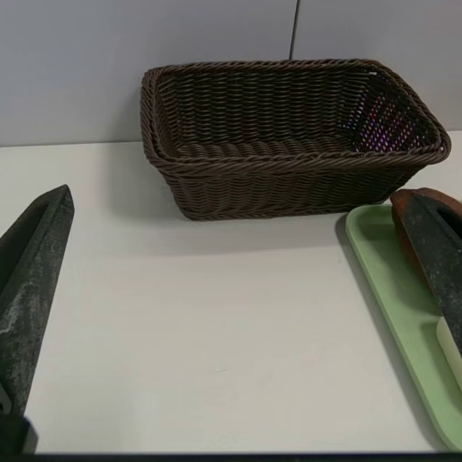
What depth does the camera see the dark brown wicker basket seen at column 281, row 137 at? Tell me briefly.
59 cm.
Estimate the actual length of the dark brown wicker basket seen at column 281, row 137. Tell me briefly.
Estimated 30 cm.
